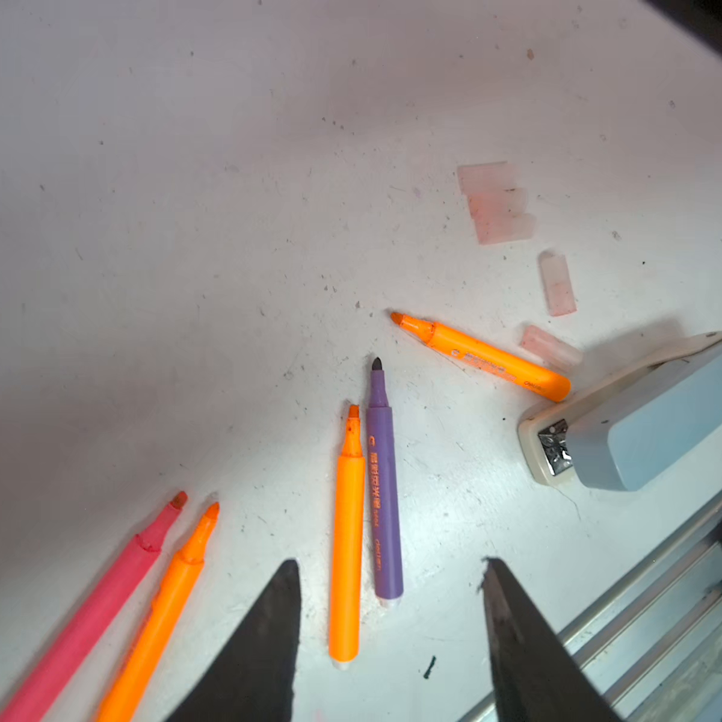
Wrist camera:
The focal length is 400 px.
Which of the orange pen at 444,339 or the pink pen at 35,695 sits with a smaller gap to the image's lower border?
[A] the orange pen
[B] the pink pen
[B]
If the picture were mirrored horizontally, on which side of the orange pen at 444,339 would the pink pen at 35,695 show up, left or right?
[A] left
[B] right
[B]
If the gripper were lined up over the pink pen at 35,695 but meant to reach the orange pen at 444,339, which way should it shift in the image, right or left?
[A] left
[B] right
[B]
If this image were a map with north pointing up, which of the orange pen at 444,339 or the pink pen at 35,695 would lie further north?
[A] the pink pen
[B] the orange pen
[B]
